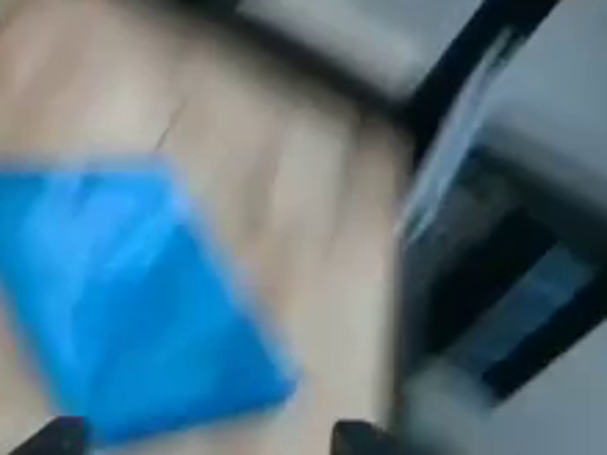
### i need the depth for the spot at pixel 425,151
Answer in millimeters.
roughly 748 millimetres

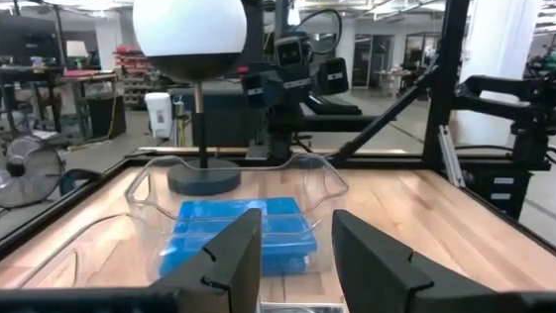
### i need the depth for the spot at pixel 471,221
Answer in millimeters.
roughly 427 millimetres

